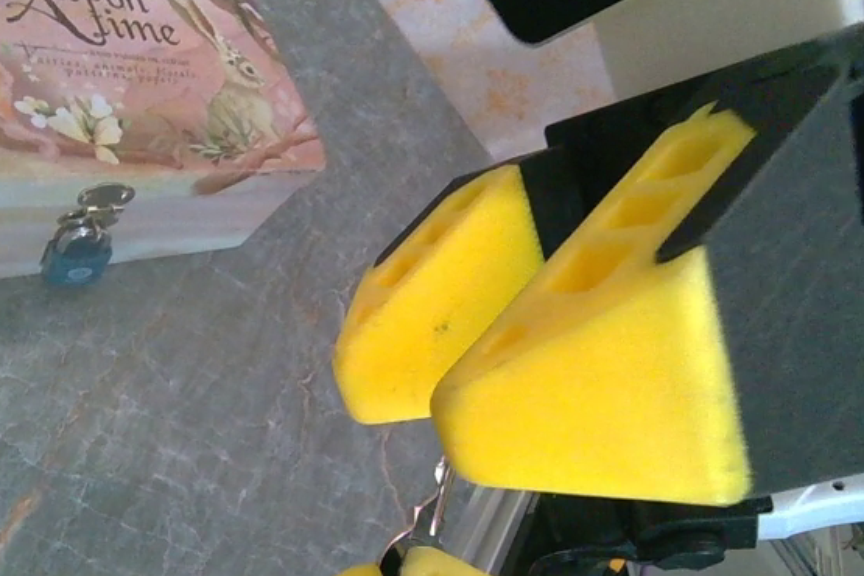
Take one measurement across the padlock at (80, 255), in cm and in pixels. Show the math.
Physical span ≈ 2.8 cm
Edges: (49, 240), (105, 268)
Span in the image = √((105 - 49)² + (268 - 240)²) = 63 px
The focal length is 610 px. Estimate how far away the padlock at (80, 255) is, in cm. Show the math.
Depth = focal length · physical span / span in the image = 610 · 2.8 / 63 = 27.1 cm
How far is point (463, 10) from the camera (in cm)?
60.6
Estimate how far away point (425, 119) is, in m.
0.572
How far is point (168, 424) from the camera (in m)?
0.300
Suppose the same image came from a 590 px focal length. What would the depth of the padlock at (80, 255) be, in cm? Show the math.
Depth = focal length · physical span / span in the image = 590 · 2.8 / 63 = 26.2 cm
